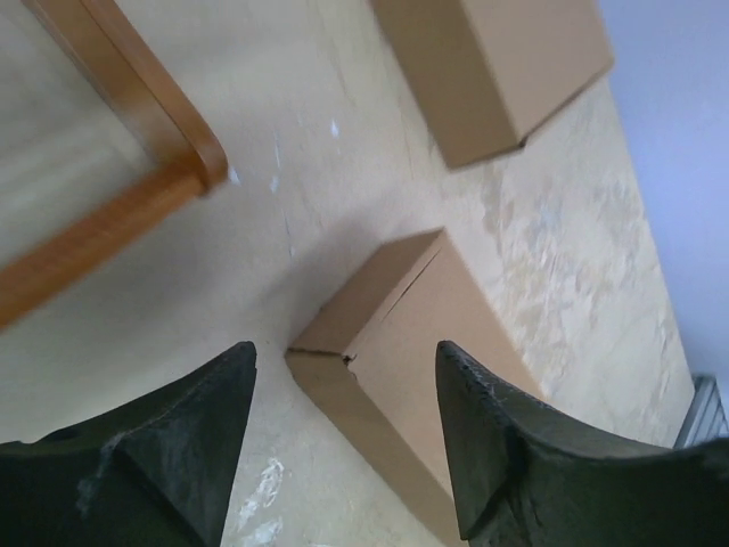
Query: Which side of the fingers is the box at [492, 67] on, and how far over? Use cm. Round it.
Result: 8 centimeters to the right, approximately.
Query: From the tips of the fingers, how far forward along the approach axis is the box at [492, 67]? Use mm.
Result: 183 millimeters forward.
